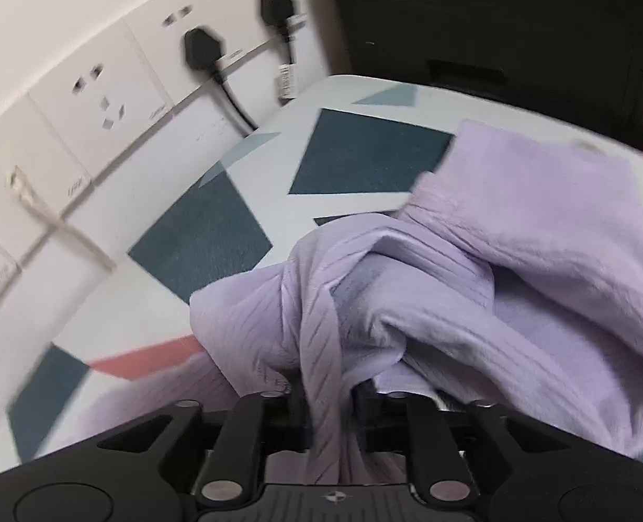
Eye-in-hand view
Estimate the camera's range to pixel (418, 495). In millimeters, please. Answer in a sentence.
The camera's distance to pixel (418, 495) comes out to 58 mm.
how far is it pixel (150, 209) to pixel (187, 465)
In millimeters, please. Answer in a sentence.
The straight-line distance between pixel (150, 209) and pixel (187, 465) is 254 mm.
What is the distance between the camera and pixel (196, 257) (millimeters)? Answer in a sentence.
The camera's distance to pixel (196, 257) comes out to 238 mm.
